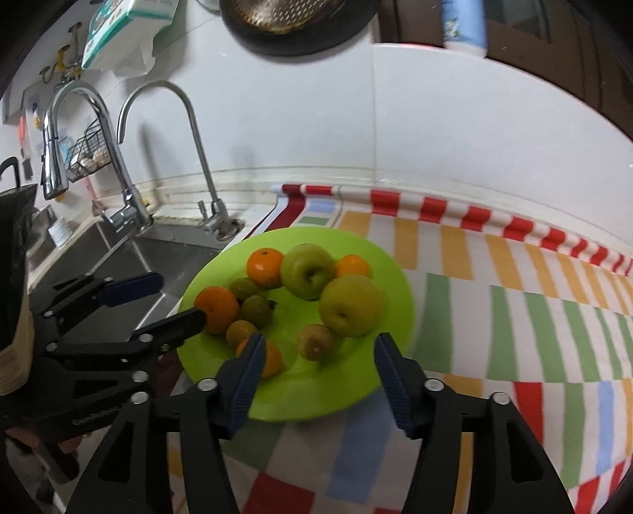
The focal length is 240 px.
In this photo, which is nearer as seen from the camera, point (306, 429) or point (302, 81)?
point (306, 429)

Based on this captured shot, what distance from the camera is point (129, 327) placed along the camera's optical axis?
0.24 metres

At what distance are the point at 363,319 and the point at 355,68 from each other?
29.9cm

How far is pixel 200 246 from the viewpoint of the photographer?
14.36 inches

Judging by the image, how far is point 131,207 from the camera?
405mm

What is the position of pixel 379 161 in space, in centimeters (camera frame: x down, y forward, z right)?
(-15.7, 31.2, 8.4)

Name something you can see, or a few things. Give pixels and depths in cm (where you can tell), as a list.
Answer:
- striped cloth [514,316]: 19.0 cm
- smaller orange [269,358]

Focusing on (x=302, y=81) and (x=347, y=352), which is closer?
(x=347, y=352)

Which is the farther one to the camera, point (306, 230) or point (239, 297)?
point (306, 230)

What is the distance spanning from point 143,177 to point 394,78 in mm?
621

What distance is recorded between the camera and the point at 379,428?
14.0 centimetres

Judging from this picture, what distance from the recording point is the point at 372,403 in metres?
0.15

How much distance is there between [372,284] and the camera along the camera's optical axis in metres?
0.18

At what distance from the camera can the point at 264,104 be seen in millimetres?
298

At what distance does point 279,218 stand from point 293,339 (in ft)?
0.72

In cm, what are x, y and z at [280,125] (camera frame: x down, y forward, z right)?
(-22.2, 31.7, -6.0)

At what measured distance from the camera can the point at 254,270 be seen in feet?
0.75

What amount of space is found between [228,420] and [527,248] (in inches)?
15.67
